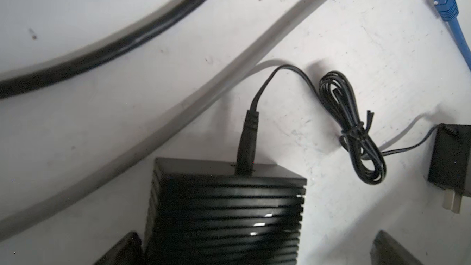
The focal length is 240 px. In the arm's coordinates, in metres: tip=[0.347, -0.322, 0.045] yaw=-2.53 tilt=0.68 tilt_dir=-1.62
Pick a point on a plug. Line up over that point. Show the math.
Plug: pixel (462, 150)
Spot straight below the gripper: (250, 241)
Gap right in the picture ≈ 0.185 m
Gap up in the picture ≈ 0.024 m
Picture right, in the arm's axes = (cos(yaw), sin(yaw)) = (cos(-2.53), sin(-2.53)) = (-0.819, -0.574)
Picture up, in the arm's axes = (-sin(yaw), cos(yaw)) = (0.574, -0.819)
Move = gap right × picture right + gap up × picture up = 0.185 × (-0.819, -0.574) + 0.024 × (0.574, -0.819) = (-0.138, -0.126) m
Target = tip + move = (0.347, -0.322) + (-0.138, -0.126) = (0.209, -0.448) m
Distance to move = √((-0.138)² + (-0.126)²) = 0.187 m
Already lined up (within 0.02 m)? 0.187 ≥ 0.02, so no
